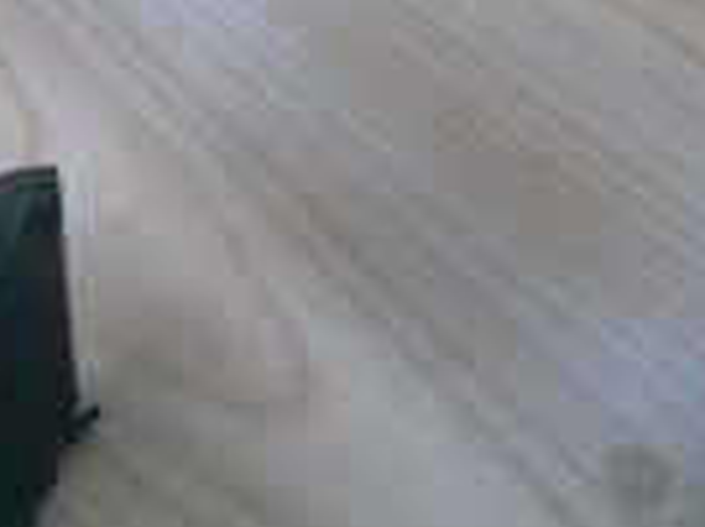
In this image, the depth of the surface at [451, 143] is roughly 117 millimetres.
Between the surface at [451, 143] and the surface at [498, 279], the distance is 16 millimetres.
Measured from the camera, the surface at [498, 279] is 111 millimetres away.
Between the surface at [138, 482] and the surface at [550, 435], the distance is 37 millimetres.
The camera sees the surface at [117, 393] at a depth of 106 millimetres.
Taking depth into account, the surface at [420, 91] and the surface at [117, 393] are 44 millimetres apart.
